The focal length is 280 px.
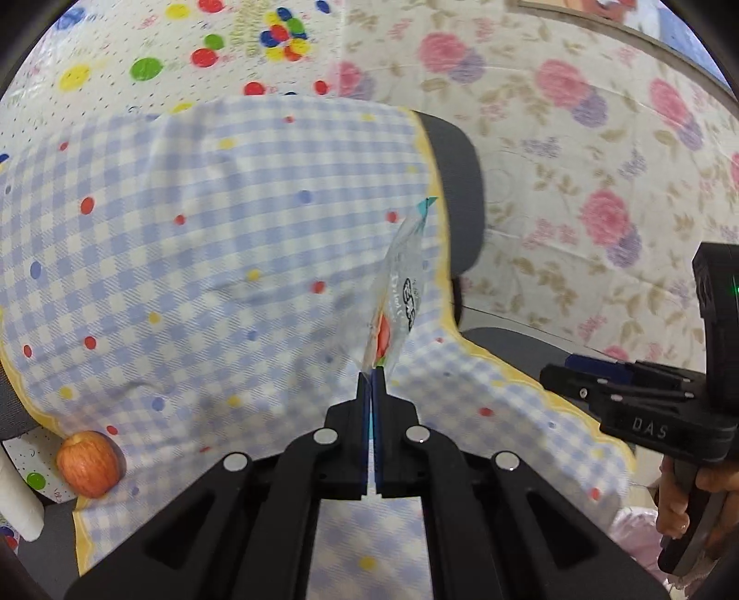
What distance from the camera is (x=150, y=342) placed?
196 millimetres

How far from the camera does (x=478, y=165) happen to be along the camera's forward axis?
0.416 metres

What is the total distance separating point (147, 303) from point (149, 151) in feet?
0.437

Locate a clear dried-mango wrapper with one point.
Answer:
[398,294]

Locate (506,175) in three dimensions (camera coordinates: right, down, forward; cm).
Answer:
(26.8, -26.4, 46.0)

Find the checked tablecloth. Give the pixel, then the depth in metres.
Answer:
(208, 258), 0.229 metres

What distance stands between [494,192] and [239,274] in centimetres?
48.4

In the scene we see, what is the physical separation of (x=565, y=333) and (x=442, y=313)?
32.5 centimetres

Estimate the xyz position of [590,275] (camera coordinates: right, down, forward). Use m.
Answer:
(0.440, -0.072, 0.438)

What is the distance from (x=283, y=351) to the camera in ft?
1.014

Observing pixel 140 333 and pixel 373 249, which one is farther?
pixel 373 249

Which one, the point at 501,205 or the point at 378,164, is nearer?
the point at 378,164

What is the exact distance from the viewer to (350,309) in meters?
0.344

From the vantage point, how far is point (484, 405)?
30.5cm

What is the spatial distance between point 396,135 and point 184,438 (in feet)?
1.492

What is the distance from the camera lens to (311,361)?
336 millimetres

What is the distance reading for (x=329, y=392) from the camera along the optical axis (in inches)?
12.64

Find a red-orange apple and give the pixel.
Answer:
[87,464]

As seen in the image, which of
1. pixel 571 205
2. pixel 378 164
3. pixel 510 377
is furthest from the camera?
pixel 571 205

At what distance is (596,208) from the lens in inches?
15.04
